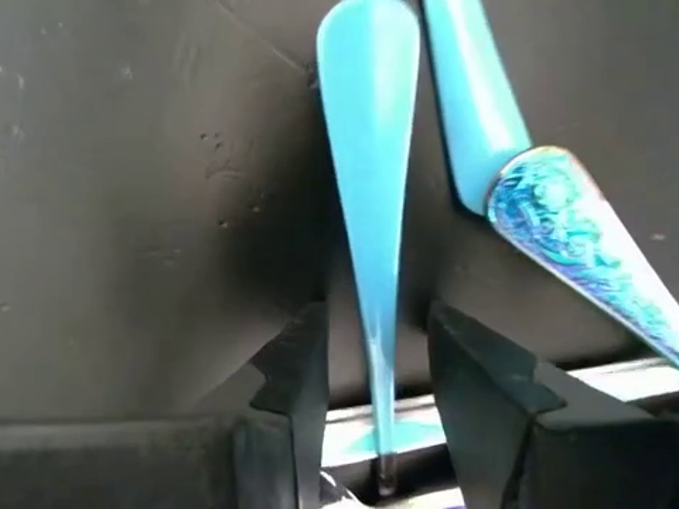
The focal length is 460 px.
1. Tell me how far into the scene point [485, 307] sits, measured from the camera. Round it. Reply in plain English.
11 cm.
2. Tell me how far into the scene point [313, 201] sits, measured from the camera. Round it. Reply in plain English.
10 cm.
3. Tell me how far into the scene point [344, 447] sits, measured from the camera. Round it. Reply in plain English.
12 cm.
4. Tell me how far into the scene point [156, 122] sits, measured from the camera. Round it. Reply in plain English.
10 cm.
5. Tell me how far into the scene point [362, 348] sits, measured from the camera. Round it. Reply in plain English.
11 cm.
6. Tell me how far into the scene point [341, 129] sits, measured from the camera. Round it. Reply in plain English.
9 cm.
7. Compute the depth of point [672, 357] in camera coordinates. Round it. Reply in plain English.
It's roughly 11 cm from the lens.
